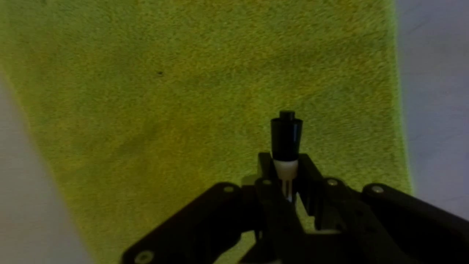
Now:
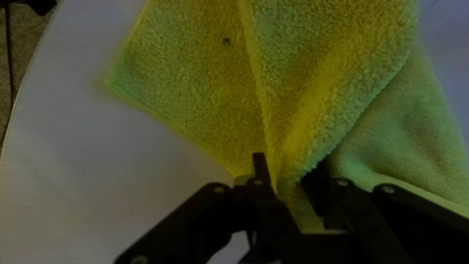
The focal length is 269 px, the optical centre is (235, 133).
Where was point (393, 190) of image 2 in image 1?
on the gripper
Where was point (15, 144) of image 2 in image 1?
out of view
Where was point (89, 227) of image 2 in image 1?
[29, 141]
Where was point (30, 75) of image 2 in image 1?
out of view
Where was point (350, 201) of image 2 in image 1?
on the gripper
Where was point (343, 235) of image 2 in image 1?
on the gripper
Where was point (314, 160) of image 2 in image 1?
moved
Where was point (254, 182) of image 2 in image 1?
on the gripper
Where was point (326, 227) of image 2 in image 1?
on the gripper
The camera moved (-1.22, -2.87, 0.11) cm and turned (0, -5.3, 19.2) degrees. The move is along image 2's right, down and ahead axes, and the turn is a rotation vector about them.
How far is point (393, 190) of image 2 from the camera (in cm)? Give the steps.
In image 1: it moves with the camera, so can't triangulate
Estimated depth: about 11.7 cm
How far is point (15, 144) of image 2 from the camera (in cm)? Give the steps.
In image 1: out of view, so can't triangulate
Estimated depth: about 25.0 cm
